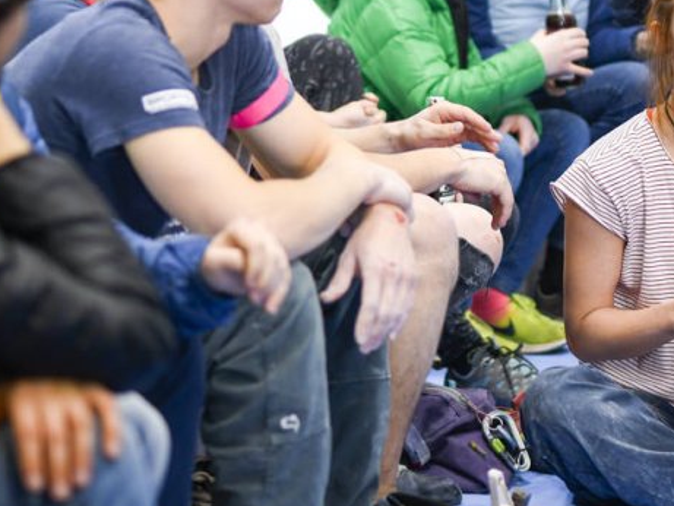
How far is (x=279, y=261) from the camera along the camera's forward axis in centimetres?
219

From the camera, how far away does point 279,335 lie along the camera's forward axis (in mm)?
2559

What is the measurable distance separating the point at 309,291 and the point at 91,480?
84 centimetres

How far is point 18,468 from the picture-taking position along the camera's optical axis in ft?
5.73

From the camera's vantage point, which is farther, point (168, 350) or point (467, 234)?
point (467, 234)

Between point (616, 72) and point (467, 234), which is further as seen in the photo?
point (616, 72)

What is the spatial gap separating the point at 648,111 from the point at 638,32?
1.54 meters

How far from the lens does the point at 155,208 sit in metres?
2.64

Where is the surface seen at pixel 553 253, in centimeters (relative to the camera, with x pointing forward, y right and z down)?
(522, 60, 0)

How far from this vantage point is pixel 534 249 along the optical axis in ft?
16.1

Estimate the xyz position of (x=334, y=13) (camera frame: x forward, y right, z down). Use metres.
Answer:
(4.66, -0.01, -0.59)

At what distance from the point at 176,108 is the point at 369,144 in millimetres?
1070

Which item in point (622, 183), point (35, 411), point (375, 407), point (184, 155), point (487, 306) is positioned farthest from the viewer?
point (487, 306)

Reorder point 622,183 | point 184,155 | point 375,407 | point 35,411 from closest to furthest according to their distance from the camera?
point 35,411 → point 184,155 → point 375,407 → point 622,183

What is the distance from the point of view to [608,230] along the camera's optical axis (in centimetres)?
345

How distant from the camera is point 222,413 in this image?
2581mm

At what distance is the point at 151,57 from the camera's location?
8.26 feet

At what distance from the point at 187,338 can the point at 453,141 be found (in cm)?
132

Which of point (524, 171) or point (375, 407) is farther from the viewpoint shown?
point (524, 171)

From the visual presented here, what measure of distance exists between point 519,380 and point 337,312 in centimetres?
128

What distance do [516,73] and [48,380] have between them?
9.52ft

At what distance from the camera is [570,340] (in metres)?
3.48

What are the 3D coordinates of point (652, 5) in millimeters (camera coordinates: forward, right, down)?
(3645, 617, -484)
